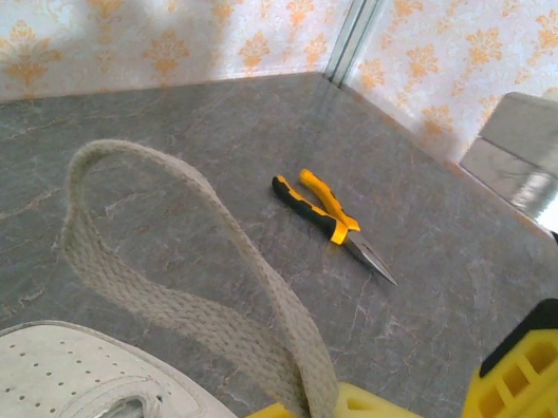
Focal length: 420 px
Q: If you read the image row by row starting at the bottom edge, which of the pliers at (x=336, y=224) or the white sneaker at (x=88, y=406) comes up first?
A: the white sneaker
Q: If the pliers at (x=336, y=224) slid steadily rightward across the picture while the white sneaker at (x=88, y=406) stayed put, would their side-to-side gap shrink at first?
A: no
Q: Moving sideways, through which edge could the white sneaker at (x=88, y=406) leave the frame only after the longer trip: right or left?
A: right
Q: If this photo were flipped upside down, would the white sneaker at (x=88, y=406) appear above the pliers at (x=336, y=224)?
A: yes
